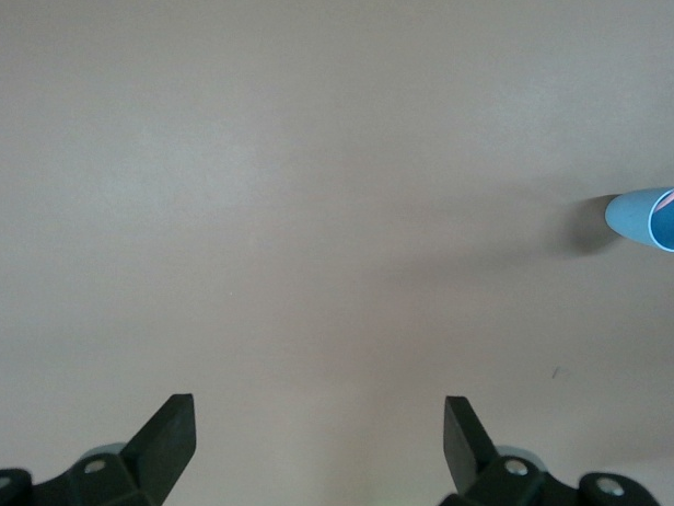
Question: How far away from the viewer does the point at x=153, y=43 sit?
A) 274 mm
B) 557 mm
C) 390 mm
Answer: B) 557 mm

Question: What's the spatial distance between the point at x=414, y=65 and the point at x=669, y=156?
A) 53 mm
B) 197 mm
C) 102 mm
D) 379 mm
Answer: D) 379 mm

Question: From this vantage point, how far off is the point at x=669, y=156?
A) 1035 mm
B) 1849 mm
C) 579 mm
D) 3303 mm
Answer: C) 579 mm

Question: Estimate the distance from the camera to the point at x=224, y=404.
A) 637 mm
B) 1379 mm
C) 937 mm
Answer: A) 637 mm

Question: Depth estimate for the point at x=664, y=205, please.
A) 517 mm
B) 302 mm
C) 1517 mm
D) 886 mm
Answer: A) 517 mm

